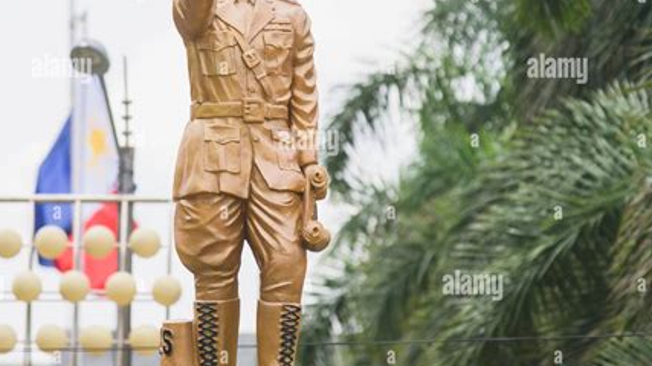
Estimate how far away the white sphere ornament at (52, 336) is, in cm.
1798.4
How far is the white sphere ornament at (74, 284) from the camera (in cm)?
1817.2
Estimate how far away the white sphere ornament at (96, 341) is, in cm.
1820.3
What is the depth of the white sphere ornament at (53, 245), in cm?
1829.7
